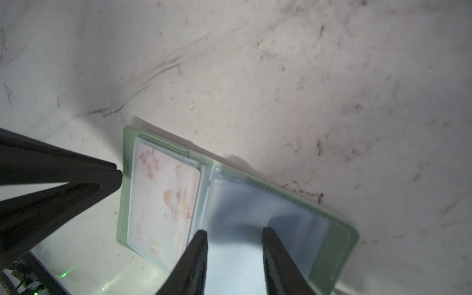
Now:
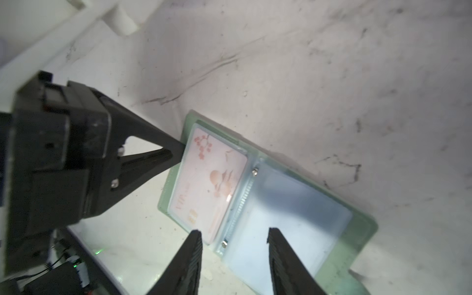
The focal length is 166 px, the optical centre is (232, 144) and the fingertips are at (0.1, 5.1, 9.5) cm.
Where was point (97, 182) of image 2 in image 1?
out of view
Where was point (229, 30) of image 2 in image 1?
[168, 26]
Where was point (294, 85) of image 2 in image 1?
[245, 97]
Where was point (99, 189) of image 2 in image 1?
out of view
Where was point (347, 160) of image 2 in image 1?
[308, 188]
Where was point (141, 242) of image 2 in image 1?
[101, 269]
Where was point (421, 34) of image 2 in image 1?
[391, 34]
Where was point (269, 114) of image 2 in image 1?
[220, 129]
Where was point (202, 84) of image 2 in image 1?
[144, 93]
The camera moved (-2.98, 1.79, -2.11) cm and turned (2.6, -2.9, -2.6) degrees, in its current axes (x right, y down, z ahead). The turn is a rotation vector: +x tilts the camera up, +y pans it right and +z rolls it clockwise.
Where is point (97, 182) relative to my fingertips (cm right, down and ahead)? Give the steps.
Same point in image 1: out of view, so can't triangulate
Depth by eye ≈ 9.5 cm
Right of the camera = (x - centre x) × depth / focal length = (97 - 232) × 9.5 / 166 = -7.7 cm
Down from the camera = (y - centre y) × depth / focal length = (182 - 144) × 9.5 / 166 = 2.2 cm
Offset = (right, down, depth) - fingertips = (-7.7, 2.2, 9.5) - (0.1, 5.1, 9.5) = (-7.8, -2.9, 0.0) cm
Would closing now pinch that exact spot? no
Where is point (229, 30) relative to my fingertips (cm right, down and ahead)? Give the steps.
Same point in image 1: (168, 26)
Lens distortion: small
Corrected for the turn = (168, 26) rotated by (-2.6, 2.9, 2.6) degrees = (184, 36)
Disparity in x = 184 - 229 = -45 px
Pixels from centre = 184 - 232 = -48 px
Depth = (focal length × move right - pixels from centre × move ahead) / disparity = (166 × (-2.98) - (-48) × (-2.11)) / (-45) = (-494.68 - 101.28) / (-45) = -595.96 / (-45) = 13.2 cm
Right of the camera ≈ -0.2 cm
Down from the camera ≈ -8.5 cm
Offset = (right, down, depth) - fingertips = (-0.2, -8.5, 13.2) - (0.1, 5.1, 9.5) = (-0.3, -13.6, 3.7) cm
Would closing now pinch that exact spot? no
